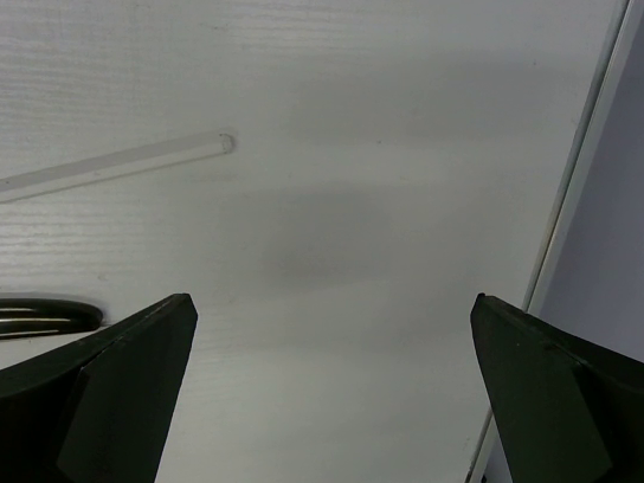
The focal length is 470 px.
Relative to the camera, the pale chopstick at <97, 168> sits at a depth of 7 inches.
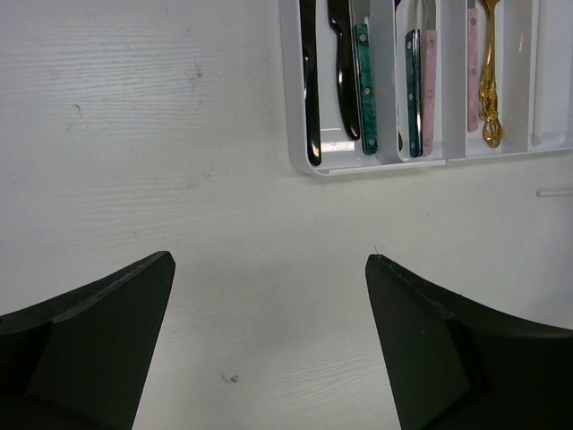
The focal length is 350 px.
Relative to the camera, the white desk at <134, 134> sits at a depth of 11 inches.
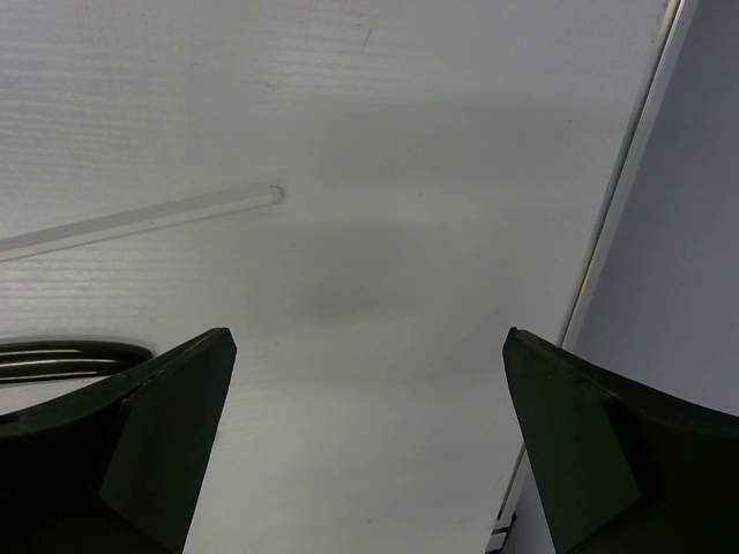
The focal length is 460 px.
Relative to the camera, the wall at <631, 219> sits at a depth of 10 inches.
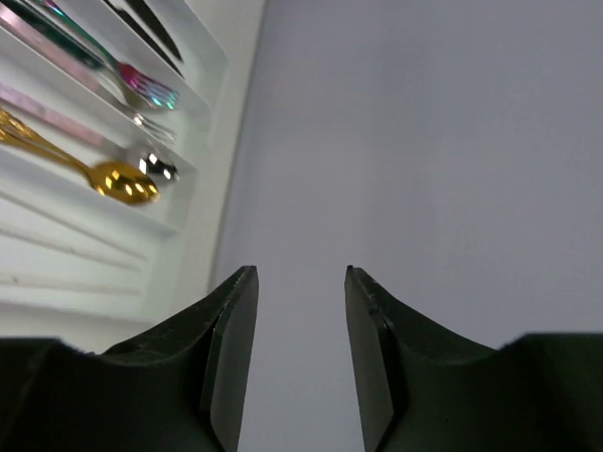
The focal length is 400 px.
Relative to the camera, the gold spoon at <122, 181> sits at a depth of 15 inches.
